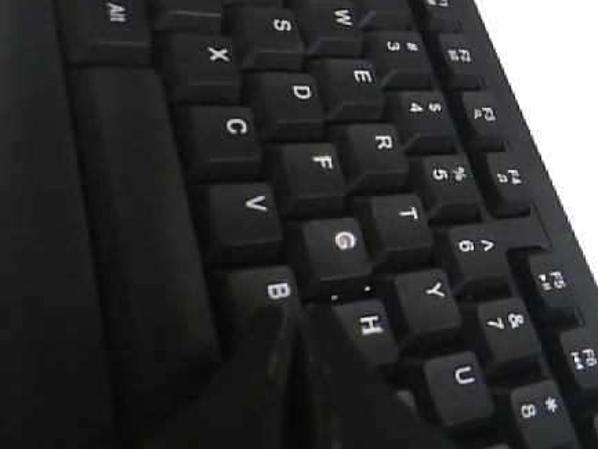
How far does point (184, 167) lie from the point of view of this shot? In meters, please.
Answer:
0.140 m
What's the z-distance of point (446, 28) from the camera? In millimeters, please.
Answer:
193 mm
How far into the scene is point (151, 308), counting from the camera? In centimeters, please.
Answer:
12.3 cm
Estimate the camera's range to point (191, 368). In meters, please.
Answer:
0.121 m
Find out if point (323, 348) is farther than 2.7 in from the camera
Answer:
yes
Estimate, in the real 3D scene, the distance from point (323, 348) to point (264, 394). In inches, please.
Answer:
0.6 in
